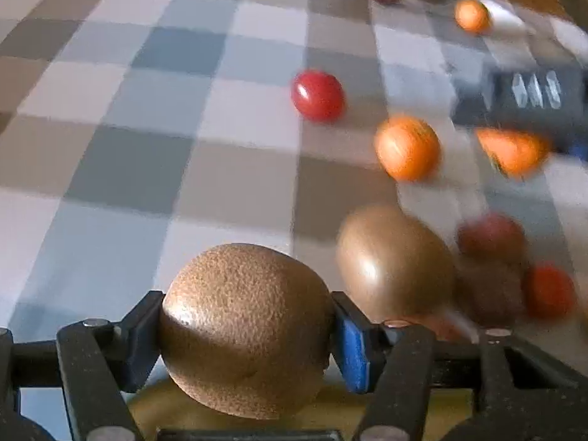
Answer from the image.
Input: Quick check: width of the brown kiwi at pixel x=247, y=316? Roughly is fine.
Output: Roughly 2 inches.
Input: Could you estimate how far the brown kiwi at pixel x=247, y=316 is from the camera? Roughly is fine.
Output: Roughly 5 inches.
